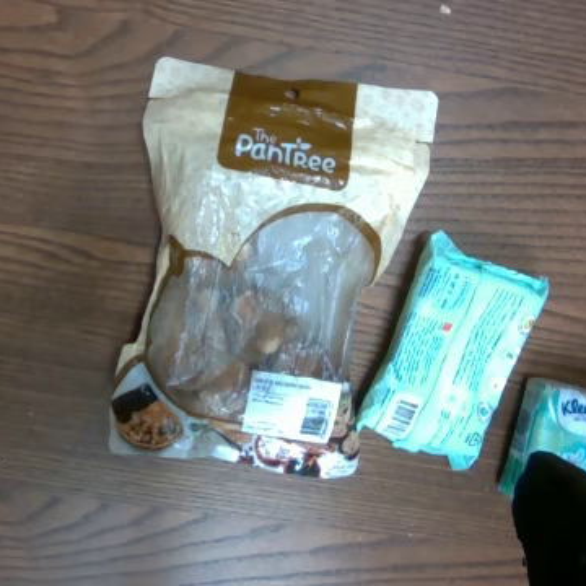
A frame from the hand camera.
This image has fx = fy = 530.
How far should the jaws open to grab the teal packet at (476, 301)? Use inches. 2.8 in
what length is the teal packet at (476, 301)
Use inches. 4.6 in
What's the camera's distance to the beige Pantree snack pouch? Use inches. 11.0 in
